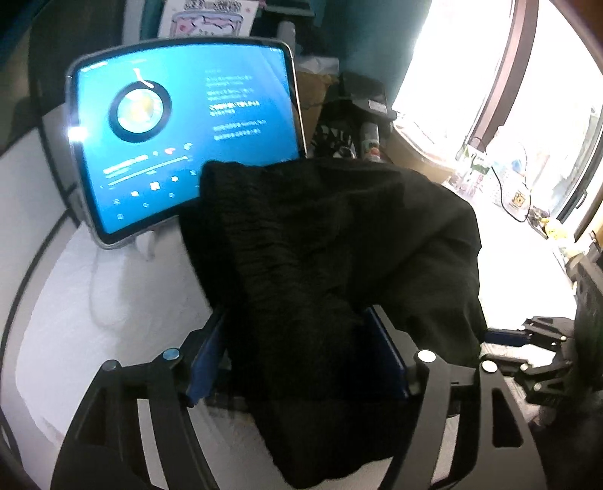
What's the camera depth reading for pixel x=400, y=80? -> Roughly 31.3 centimetres.
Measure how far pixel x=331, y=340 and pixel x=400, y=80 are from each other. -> Roughly 44.5 centimetres.
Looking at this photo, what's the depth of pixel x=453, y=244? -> Roughly 16.9 centimetres.
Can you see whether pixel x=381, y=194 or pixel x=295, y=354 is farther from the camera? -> Pixel x=381, y=194.
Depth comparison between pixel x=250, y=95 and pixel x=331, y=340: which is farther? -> Pixel x=250, y=95.
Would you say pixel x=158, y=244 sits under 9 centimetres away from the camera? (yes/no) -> No.
